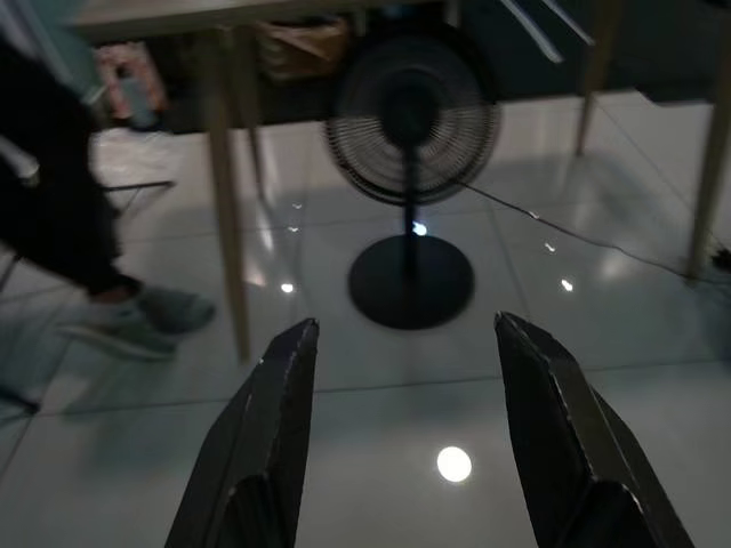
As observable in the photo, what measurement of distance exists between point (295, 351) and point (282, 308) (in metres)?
1.053

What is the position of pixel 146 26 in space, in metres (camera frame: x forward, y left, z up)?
(0.560, 0.272, 0.299)

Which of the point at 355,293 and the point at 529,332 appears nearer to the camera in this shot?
the point at 529,332

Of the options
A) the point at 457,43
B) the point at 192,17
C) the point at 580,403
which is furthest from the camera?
the point at 457,43

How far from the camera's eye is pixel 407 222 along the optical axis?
0.986 m

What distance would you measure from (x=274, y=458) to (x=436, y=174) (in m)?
0.841

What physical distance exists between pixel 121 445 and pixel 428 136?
83.9cm

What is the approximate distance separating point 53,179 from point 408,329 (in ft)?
2.491

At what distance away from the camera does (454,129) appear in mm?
842

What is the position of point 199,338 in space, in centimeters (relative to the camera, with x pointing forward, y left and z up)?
(108.2, 40.0, -15.2)

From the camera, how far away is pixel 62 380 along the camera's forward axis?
1.015m

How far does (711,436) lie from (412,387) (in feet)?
1.765

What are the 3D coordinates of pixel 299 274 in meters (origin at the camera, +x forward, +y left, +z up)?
(1.195, 0.182, -0.004)

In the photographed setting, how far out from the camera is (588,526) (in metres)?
0.070

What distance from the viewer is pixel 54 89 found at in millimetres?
830

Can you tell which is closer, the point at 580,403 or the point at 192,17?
the point at 580,403

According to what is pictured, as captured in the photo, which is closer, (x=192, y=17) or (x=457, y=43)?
(x=192, y=17)

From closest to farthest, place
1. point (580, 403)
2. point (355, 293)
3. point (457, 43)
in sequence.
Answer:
point (580, 403) → point (457, 43) → point (355, 293)

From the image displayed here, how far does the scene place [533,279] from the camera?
112.3 cm

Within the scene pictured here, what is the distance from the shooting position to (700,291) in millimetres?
1058

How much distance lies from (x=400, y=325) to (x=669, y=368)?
0.549m

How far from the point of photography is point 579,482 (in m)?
0.068

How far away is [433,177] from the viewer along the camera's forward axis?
34.40 inches
